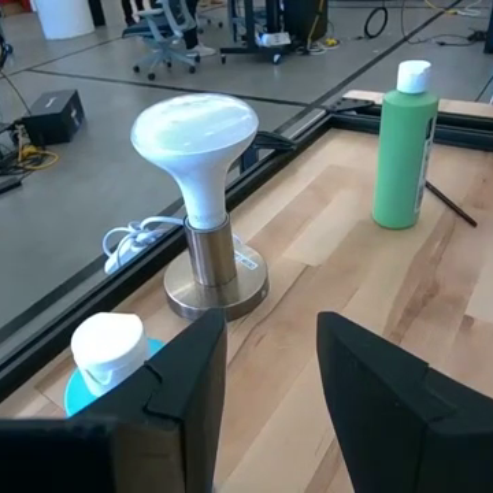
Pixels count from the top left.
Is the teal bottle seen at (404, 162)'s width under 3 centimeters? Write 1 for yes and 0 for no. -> 0
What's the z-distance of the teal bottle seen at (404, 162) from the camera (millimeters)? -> 426 millimeters
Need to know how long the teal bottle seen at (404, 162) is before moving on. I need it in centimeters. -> 16.3 centimeters
